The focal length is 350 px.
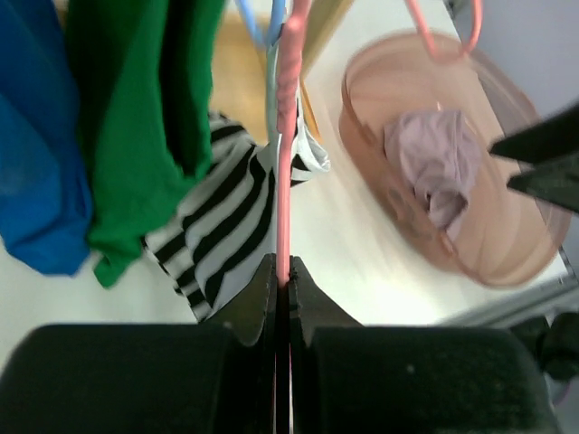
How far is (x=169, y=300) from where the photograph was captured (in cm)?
42.9

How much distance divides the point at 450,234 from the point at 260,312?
500 millimetres

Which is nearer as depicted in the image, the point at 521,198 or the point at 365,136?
the point at 365,136

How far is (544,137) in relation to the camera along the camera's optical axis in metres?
0.321

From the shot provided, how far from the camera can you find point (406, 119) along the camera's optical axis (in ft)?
1.976

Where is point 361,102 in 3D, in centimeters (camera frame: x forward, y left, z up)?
(60.8, -12.2, 20.3)

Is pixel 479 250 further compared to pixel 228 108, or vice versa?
pixel 479 250

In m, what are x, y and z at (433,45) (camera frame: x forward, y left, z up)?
(0.601, -0.246, 0.301)

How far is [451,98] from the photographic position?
2.230ft

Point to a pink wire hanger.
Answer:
(288,136)

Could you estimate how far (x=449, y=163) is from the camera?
0.572 m

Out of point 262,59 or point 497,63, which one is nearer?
point 262,59

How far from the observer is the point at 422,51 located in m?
0.609

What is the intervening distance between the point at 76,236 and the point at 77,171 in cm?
6.9

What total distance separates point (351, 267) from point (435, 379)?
0.506m

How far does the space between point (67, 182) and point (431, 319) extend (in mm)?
520

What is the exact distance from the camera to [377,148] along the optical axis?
0.471m

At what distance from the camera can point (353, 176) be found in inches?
22.92
